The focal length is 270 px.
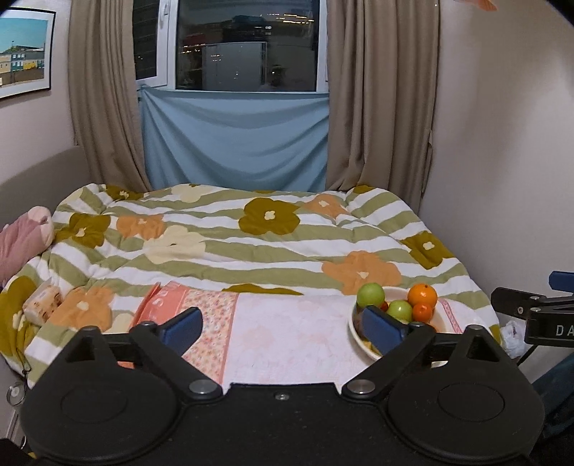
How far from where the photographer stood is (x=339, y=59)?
108.0 centimetres

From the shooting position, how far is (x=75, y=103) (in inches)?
41.86

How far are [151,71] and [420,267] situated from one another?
176.7cm

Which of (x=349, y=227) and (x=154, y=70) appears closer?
(x=349, y=227)

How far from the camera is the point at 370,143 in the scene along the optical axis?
1254mm

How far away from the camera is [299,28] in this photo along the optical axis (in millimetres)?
1180

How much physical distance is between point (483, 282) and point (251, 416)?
1330mm

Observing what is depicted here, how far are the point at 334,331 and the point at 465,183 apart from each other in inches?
44.64

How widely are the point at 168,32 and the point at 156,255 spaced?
1.335 m

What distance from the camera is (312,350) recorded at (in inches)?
16.87

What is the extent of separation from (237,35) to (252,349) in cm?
163.0

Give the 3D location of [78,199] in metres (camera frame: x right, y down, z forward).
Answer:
(-1.012, -0.244, 1.025)

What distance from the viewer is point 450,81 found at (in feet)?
3.343

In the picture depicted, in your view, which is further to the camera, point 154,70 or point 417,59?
point 154,70

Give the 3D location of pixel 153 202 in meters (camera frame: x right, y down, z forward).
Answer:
(-0.693, -0.250, 1.303)

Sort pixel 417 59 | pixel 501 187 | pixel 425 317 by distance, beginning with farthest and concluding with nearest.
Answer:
pixel 417 59 > pixel 501 187 > pixel 425 317

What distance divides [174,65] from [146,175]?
713 mm

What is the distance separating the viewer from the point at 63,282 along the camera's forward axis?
70.8 cm

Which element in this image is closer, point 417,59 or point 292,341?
point 292,341

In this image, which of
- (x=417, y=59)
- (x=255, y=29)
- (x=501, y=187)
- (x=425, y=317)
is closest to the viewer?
(x=425, y=317)

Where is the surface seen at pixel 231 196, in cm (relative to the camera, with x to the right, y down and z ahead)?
(-24.3, -24.9, 125.0)

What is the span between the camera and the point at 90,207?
105.5 centimetres

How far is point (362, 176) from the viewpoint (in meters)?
1.343
